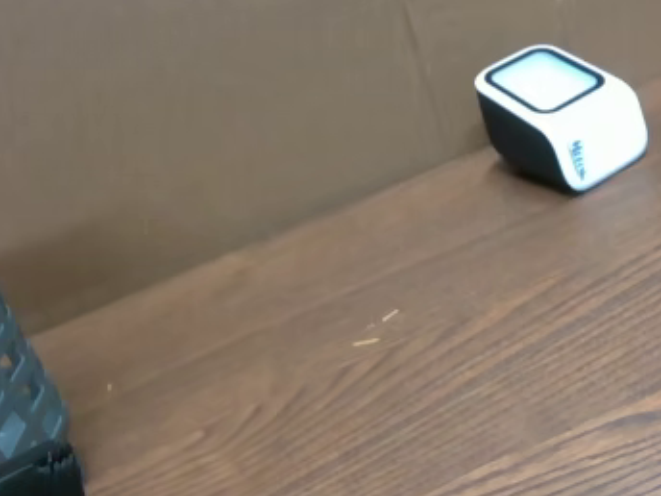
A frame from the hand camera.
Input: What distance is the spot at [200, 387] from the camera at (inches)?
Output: 18.0 in
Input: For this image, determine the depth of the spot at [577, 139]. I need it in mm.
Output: 459 mm
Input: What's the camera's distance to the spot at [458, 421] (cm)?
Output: 32.9 cm
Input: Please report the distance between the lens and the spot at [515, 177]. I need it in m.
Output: 0.546 m
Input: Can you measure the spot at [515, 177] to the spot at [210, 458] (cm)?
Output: 34.4 cm
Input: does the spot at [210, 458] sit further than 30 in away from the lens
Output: No
